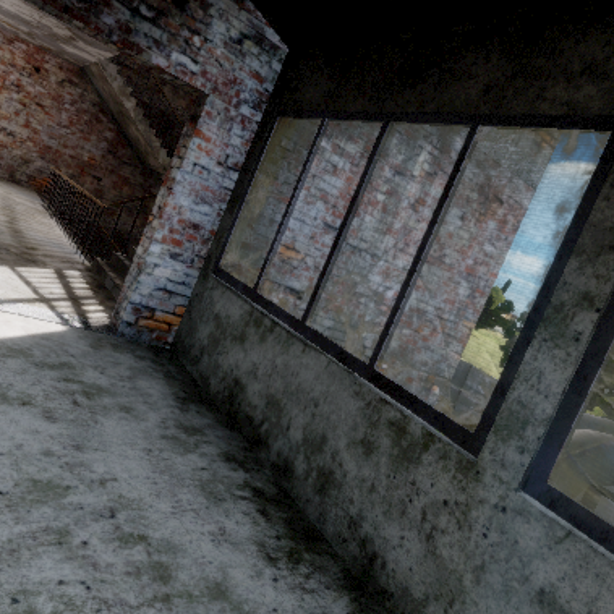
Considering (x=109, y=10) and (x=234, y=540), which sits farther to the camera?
(x=109, y=10)

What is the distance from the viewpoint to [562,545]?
188cm

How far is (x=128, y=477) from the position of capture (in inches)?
100

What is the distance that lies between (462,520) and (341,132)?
3889 millimetres

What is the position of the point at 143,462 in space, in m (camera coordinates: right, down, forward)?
(-0.86, 0.81, 2.73)

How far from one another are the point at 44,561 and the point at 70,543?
0.44 ft

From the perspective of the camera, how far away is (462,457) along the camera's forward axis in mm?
2259

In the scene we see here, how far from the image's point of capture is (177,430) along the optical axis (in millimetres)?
3260

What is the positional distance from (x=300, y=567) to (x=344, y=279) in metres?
3.61

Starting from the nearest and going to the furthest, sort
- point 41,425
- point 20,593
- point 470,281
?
1. point 20,593
2. point 41,425
3. point 470,281

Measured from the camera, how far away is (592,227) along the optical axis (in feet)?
6.77

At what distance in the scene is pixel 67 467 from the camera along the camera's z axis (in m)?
2.42

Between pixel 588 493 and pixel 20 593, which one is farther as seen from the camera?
pixel 588 493

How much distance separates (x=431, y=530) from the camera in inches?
90.1

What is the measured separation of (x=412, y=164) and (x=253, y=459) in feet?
12.4

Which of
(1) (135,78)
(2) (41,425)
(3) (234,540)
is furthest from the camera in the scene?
(1) (135,78)

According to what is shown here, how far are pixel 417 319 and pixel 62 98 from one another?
10.9m

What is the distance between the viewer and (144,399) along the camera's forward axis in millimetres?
3506

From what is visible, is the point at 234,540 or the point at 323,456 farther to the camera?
the point at 323,456

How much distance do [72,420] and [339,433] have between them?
4.80 feet

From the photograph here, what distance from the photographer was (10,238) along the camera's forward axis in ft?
21.3

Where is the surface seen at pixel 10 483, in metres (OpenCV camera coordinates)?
(-1.22, 0.73, 2.16)

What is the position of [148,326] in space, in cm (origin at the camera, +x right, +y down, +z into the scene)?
(-142, 17, 465)
